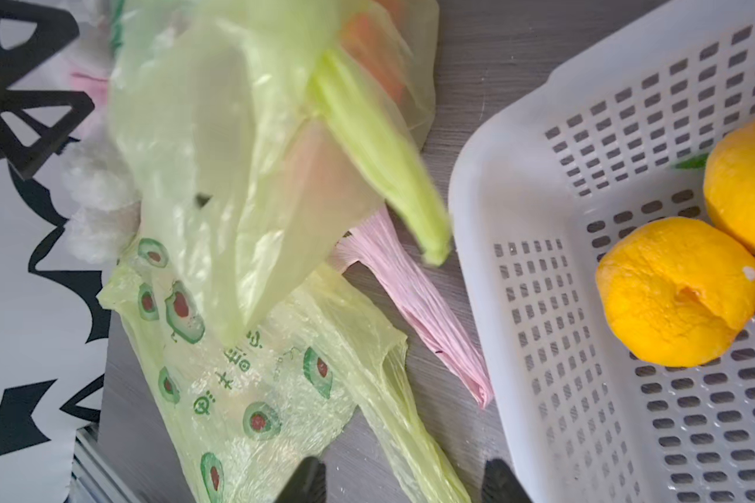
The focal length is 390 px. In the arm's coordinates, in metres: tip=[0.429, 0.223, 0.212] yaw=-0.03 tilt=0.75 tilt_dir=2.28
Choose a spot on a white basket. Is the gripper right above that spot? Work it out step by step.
White basket: pixel (706, 487)
Spot straight below the gripper: (534, 386)
Error right in the picture ≈ 0.069 m
Error up in the picture ≈ -0.062 m
Picture right, in the arm's axes = (cos(yaw), sin(yaw)) = (cos(-0.03), sin(-0.03)) = (1.000, -0.030)
Picture up, in the arm's axes = (-sin(yaw), cos(yaw)) = (0.030, 1.000)
Move = error right * picture right + error up * picture up = 0.069 * (1.000, -0.030) + (-0.062) * (0.030, 1.000) = (0.067, -0.064) m
Target = tip + move = (0.429, 0.223) + (0.067, -0.064) = (0.496, 0.159) m
Length of the move = sqrt(0.067^2 + (-0.064)^2) = 0.093 m
Lined up (within 0.02 m)? 0.093 >= 0.02, so no
